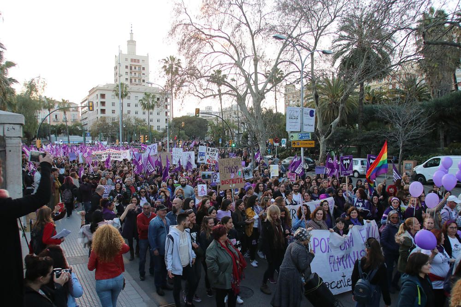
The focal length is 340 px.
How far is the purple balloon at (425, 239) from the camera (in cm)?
446.9
